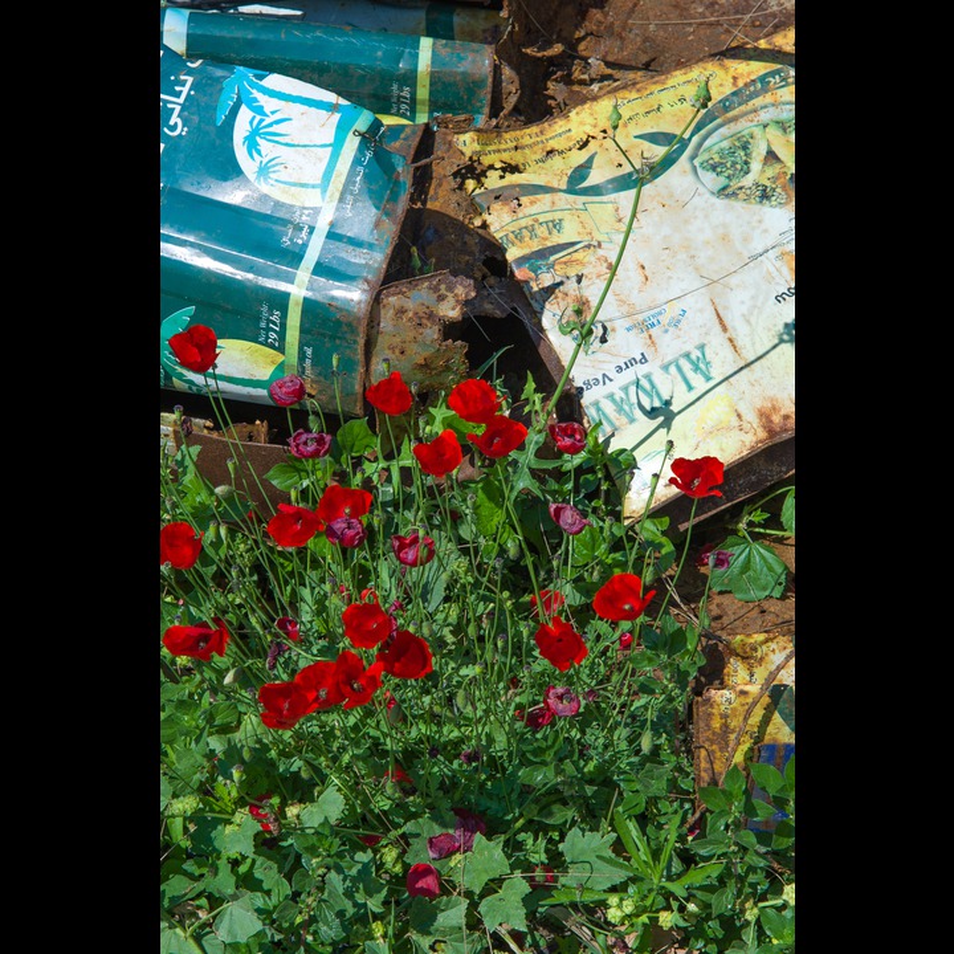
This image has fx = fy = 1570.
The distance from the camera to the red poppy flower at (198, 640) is 1.06 m.
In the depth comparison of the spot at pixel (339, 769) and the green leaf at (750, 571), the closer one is the spot at pixel (339, 769).
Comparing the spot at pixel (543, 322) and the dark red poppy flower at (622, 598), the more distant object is the spot at pixel (543, 322).
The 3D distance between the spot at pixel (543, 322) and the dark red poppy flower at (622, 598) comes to 0.44 m.
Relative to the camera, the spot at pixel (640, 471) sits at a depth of 1.44 m.
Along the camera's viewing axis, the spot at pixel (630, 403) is 1.47 m out.
